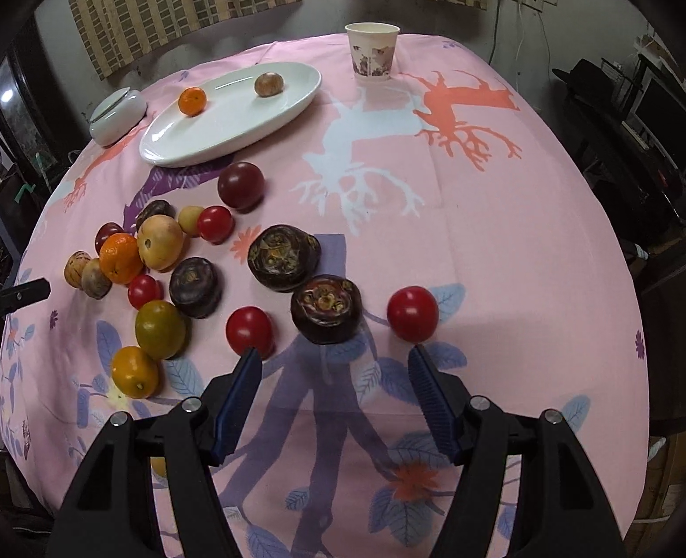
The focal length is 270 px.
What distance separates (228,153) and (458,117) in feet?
0.815

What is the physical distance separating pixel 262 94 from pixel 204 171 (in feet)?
0.503

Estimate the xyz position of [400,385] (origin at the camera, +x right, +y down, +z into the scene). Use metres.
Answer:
(0.034, 0.063, 0.150)

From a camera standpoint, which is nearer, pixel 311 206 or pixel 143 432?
pixel 143 432

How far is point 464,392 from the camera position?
0.270ft

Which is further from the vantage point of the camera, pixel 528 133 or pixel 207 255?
pixel 528 133

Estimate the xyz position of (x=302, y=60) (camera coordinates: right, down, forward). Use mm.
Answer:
(-70, -388, 362)

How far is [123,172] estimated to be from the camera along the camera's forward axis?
280 millimetres

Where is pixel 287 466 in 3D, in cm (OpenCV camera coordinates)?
(-3.2, 11.1, 13.1)

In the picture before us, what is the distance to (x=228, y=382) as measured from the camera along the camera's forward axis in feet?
0.289

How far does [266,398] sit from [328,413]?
0.040m

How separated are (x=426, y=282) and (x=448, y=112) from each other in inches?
8.35

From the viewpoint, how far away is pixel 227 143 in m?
0.218

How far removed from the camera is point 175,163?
0.222 metres

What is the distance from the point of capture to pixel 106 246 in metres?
0.169

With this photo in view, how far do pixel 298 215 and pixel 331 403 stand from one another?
0.140 meters

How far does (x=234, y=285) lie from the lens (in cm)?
18.8

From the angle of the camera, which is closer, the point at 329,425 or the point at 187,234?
the point at 329,425

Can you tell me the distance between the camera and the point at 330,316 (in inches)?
5.97

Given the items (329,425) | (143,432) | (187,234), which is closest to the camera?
(143,432)

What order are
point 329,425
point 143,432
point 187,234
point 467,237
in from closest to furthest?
1. point 143,432
2. point 329,425
3. point 467,237
4. point 187,234

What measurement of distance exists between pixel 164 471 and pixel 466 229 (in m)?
0.272

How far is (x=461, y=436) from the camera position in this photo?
0.065m
